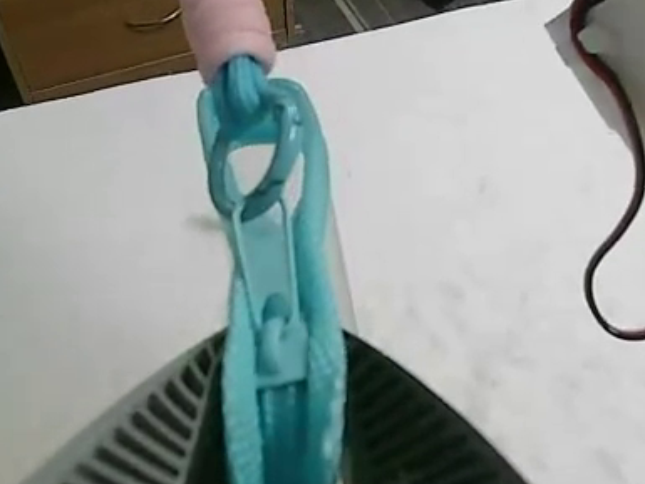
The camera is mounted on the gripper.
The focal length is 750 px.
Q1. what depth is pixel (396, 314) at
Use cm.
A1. 43.4 cm.

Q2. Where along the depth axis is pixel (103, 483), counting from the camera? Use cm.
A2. 9.3 cm.

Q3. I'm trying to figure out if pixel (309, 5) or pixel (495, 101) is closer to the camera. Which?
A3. Pixel (495, 101).

